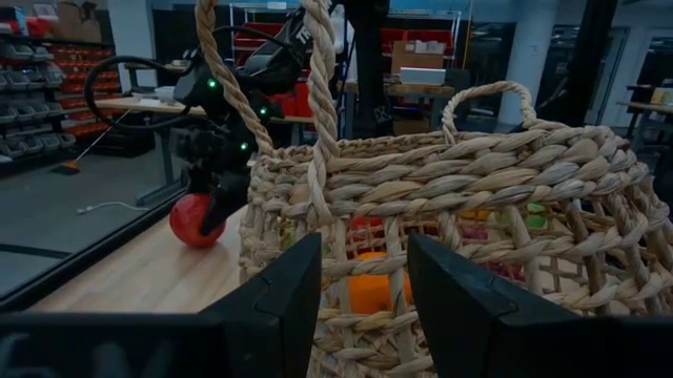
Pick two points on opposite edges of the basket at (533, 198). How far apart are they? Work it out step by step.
True size: about 18.5 cm
Edge pixels: (248, 199), (616, 135)
Apparent size = sqrt((616 - 248)^2 + (199 - 135)^2) = 374 px
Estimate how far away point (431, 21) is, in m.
3.482
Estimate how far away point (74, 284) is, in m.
0.411
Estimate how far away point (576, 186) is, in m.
0.135
